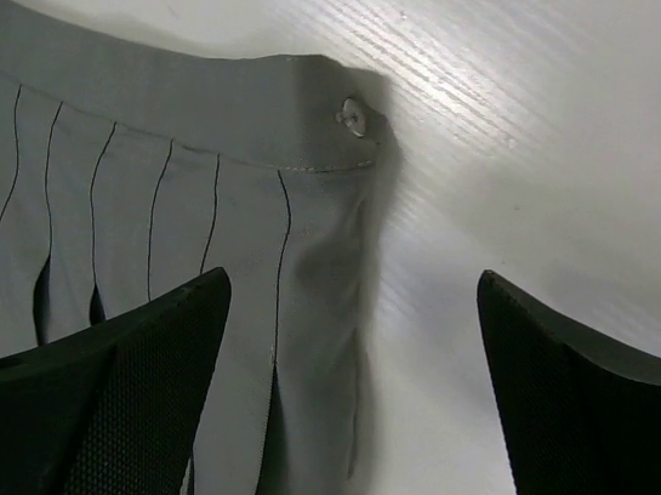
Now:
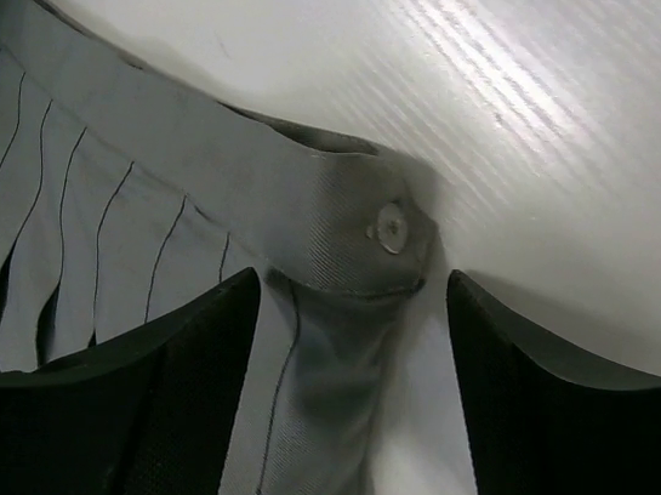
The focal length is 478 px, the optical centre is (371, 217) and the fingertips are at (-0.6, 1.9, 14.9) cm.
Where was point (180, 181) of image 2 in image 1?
[164, 129]
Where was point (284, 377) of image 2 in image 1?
[283, 260]
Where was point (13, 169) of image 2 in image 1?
out of view
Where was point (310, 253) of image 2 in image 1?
[292, 142]
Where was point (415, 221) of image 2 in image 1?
[369, 114]
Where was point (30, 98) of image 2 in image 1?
out of view
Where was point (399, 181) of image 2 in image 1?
[353, 83]
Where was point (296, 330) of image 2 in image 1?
[288, 219]
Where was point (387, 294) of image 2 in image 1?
[358, 167]
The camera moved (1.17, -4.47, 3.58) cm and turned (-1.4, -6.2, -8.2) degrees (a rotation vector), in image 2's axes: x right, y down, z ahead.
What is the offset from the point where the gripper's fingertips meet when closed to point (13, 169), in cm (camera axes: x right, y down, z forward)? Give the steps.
In image 1: out of view, so can't triangulate
Estimated depth: about 27.5 cm
Right of the camera: about -20.9 cm
Down from the camera: about -2.8 cm
Offset = (right, down, depth) - fingertips = (-20.9, -2.8, 27.5) - (-0.6, 1.9, 14.9) = (-20.3, -4.7, 12.6) cm
Would closing now pinch that exact spot? no
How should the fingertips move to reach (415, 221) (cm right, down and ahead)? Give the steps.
In image 1: (369, 114)
Lens distortion: small
With the camera's turn undone = (369, 114) rotated by (1.4, 6.2, 8.2) degrees = (437, 105)
Disparity in y = 105 - 221 = -116 px
Pixels from centre = 105 - 217 = -112 px
Depth = (focal length * move down - pixels from centre * move ahead) / disparity = (478 * (-4.47) - (-112) * 3.58) / (-116) = (-2136.66 - (-400.96)) / (-116) = -1735.7 / (-116) = 15.0 cm
Right of the camera = (x - centre x) * depth / focal length = (415 - 371) * 15.0 / 478 = 1.4 cm
Down from the camera = (y - centre y) * depth / focal length = (221 - 217) * 15.0 / 478 = 0.1 cm
Offset = (right, down, depth) - fingertips = (1.4, 0.1, 15.0) - (-0.6, 1.9, 14.9) = (2.0, -1.8, 0.1) cm
Would closing now pinch that exact spot? maybe
